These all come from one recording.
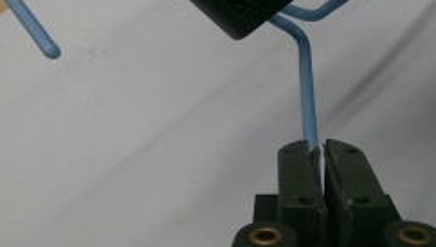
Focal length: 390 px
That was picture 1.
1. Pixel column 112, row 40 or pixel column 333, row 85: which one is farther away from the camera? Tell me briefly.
The farther one is pixel column 112, row 40.
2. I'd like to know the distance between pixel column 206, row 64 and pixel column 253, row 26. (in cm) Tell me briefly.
I'd say 10.2 cm.
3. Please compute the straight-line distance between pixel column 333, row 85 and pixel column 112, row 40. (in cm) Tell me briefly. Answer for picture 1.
My estimate is 14.9 cm.
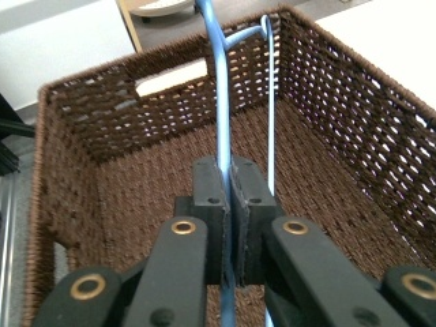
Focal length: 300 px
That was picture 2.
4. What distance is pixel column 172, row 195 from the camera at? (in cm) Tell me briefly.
It's 31.3 cm away.
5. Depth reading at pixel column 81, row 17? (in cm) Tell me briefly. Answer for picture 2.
117.1 cm.
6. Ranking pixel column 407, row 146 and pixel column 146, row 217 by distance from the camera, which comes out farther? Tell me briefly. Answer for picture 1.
Pixel column 146, row 217 is more distant.
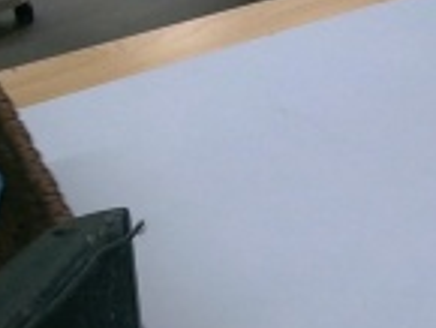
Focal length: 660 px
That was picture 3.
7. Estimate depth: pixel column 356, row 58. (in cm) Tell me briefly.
About 48.0 cm from the camera.
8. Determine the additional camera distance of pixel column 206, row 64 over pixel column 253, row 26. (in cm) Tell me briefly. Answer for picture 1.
Pixel column 206, row 64 is 10.0 cm farther back.
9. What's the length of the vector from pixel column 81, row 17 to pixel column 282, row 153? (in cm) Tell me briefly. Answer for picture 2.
It's about 121.0 cm.
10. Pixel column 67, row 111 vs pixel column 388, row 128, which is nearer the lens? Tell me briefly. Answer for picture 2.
Closer: pixel column 388, row 128
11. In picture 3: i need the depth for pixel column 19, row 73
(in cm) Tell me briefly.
52.8 cm.
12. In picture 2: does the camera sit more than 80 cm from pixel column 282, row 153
nope
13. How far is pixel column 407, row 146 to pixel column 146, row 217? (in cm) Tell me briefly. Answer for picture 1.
Around 12.6 cm, point to point.
